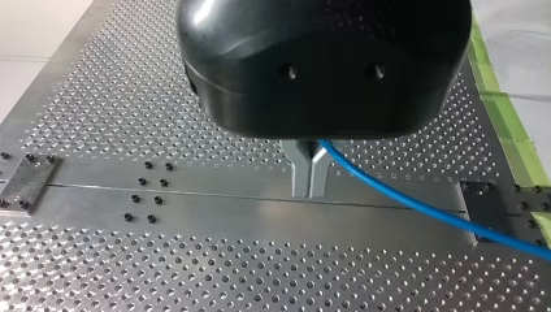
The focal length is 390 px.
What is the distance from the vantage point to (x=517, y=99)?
69.4 cm

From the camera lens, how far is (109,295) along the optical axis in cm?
45.1

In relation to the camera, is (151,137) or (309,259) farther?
(151,137)

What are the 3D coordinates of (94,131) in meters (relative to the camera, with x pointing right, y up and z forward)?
(-0.290, 0.057, 0.618)

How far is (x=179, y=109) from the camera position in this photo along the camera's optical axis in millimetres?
656

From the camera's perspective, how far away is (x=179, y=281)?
0.46 meters

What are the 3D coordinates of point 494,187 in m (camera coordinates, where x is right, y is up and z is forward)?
(0.302, -0.028, 0.559)

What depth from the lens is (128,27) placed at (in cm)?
81.3

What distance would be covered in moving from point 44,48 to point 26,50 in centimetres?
3.4

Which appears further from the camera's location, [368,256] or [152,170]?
[152,170]

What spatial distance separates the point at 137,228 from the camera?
1.665ft

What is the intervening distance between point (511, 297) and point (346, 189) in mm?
233

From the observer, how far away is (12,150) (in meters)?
0.59

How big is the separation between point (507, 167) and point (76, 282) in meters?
0.60

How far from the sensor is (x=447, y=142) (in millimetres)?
620

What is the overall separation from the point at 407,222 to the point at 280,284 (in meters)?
0.19

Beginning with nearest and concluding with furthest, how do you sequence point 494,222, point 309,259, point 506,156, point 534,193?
point 309,259
point 494,222
point 534,193
point 506,156

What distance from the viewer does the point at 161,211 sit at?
52.4 cm

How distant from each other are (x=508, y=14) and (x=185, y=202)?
836 mm

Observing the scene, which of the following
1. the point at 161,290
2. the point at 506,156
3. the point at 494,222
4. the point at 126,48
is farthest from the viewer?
the point at 126,48

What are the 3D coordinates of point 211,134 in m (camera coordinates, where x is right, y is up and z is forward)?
(-0.108, 0.053, 0.620)

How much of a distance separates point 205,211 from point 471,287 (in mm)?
338

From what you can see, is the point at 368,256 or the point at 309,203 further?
the point at 309,203
